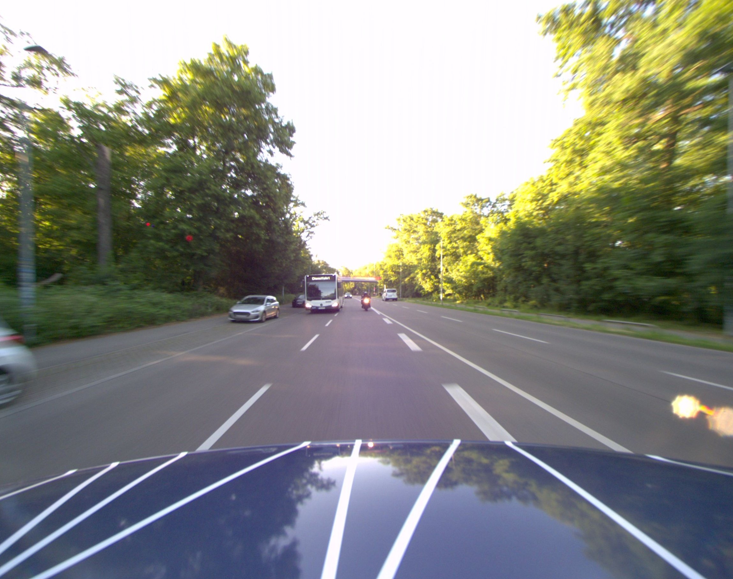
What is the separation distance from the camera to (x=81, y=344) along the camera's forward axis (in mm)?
9249

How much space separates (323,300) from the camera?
70.6ft

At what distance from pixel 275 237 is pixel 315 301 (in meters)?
6.20

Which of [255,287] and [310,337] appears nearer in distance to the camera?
[310,337]

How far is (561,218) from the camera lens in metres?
17.7

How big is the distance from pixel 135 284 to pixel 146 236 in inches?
158

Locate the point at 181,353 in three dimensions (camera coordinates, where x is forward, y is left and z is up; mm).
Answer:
(8383, 5470, -1885)

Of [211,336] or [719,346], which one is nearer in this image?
[719,346]

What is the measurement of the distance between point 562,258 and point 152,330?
22315mm

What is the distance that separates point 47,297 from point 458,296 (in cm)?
4108

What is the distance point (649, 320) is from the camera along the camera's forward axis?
567 inches

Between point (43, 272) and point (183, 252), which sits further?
point (43, 272)

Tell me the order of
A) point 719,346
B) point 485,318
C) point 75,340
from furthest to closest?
point 485,318
point 75,340
point 719,346

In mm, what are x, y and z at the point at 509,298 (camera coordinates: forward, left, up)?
(25758, -12459, -806)

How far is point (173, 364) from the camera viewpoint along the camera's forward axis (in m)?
7.14

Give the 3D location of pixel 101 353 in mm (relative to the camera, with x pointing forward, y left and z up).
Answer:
(8083, 7591, -1835)

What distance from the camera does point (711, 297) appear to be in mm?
9499

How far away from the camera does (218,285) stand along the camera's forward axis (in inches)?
981

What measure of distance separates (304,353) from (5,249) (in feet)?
81.7

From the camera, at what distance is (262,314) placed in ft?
50.7

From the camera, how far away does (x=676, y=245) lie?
37.3 ft

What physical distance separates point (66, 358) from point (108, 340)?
9.86ft

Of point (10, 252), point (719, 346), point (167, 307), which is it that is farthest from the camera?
point (10, 252)
